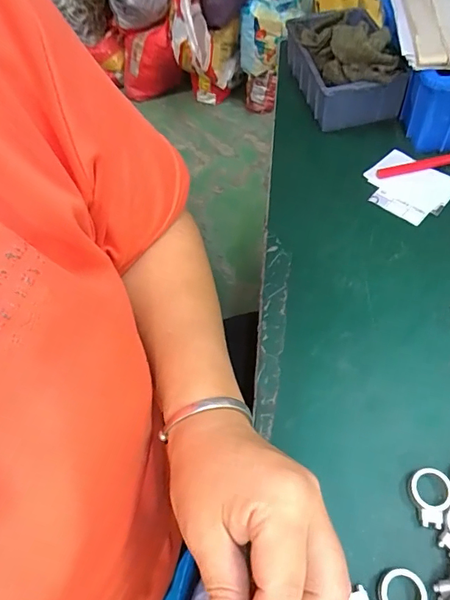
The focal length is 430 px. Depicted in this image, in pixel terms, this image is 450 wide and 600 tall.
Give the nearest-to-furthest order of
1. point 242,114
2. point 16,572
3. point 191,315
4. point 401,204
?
point 16,572, point 191,315, point 401,204, point 242,114

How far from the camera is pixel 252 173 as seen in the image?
1600 millimetres

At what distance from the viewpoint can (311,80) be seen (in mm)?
459

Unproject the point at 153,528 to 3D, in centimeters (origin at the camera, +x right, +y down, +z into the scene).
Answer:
(-4.8, 15.8, 29.9)

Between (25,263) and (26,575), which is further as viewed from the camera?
(26,575)

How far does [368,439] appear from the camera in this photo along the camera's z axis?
0.288 meters

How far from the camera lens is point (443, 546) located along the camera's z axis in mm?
247

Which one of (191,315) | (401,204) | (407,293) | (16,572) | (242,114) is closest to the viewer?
(16,572)

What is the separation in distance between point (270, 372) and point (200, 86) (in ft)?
5.908

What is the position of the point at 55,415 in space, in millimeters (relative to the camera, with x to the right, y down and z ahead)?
(-75, 52, 199)

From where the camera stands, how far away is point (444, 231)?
38.2 cm

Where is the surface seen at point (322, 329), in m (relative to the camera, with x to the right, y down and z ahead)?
(0.080, 0.024, 0.341)

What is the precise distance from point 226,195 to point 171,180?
4.240 feet

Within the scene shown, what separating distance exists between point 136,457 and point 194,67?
1720 mm

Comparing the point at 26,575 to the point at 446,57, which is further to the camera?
the point at 446,57

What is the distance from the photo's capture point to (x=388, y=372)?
1.029 feet

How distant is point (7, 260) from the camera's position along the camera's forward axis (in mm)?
168

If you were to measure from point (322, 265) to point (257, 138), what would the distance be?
4.716 feet

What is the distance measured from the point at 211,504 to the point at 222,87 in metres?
1.812

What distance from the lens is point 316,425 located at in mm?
300

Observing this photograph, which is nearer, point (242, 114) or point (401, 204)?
point (401, 204)

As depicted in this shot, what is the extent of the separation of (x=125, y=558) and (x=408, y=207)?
36.3cm

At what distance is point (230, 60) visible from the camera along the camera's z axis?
1775mm
